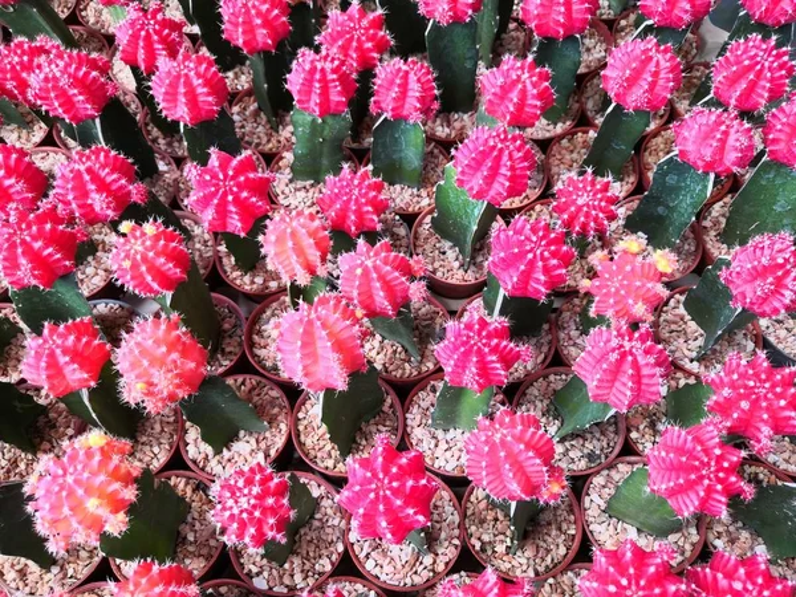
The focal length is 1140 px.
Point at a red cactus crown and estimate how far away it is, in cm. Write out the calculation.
Location: (82, 492)
Endpoints: (47, 545), (124, 441)
Size in pixels = sqrt((124 - 47)**2 + (545 - 441)**2) = 129 px
Real size ~ 5.6 cm
Depth = focal length * real size / size in pixels = 1140 * 5.6 / 129 = 49.5 cm
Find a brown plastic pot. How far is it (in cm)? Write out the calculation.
Location: (698, 524)
Endpoints: (585, 483), (701, 551)
Size in pixels = sqrt((701 - 585)**2 + (551 - 483)**2) = 134 px
Real size ~ 6.8 cm
Depth = focal length * real size / size in pixels = 1140 * 6.8 / 134 = 57.9 cm
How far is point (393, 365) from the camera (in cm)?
63.8
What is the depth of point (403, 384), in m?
0.633
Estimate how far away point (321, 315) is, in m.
0.518
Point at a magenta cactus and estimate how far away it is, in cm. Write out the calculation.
Location: (388, 492)
Endpoints: (384, 539), (389, 439)
Size in pixels = sqrt((389 - 384)**2 + (539 - 439)**2) = 100 px
Real size ~ 4.5 cm
Depth = focal length * real size / size in pixels = 1140 * 4.5 / 100 = 51.3 cm
